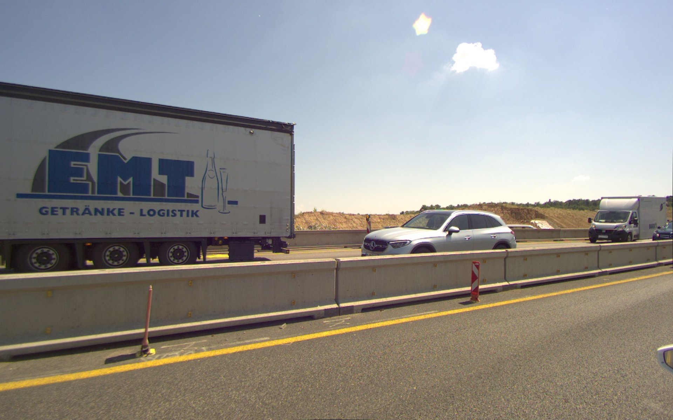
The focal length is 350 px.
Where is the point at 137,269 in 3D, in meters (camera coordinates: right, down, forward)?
(-2.28, 0.62, 3.90)

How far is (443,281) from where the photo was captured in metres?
6.29

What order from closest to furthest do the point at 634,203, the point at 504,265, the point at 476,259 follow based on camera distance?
1. the point at 476,259
2. the point at 504,265
3. the point at 634,203

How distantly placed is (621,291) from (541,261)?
1.50 metres

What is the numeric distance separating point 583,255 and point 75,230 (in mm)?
12190

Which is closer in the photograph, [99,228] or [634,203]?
[99,228]

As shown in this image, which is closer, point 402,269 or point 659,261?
point 402,269

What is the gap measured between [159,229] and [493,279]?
7596mm

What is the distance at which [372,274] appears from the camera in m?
5.52

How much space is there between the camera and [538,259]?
7.86 m

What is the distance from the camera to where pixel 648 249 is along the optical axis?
11225mm

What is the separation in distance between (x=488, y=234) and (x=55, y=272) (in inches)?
354

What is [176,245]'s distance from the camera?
8.85 m

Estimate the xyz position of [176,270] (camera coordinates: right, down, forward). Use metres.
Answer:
(-1.91, 0.65, 4.06)

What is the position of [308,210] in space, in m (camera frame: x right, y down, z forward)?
(-0.90, -0.05, 10.01)

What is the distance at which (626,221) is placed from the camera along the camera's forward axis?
21377mm

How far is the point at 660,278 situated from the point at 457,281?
6289mm

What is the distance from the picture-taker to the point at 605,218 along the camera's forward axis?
22.2 metres

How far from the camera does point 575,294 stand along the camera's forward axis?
6.68m

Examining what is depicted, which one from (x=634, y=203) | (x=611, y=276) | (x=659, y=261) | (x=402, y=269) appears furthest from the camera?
(x=634, y=203)

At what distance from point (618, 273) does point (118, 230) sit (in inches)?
497

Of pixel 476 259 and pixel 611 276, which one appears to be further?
pixel 611 276

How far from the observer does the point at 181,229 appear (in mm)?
8509
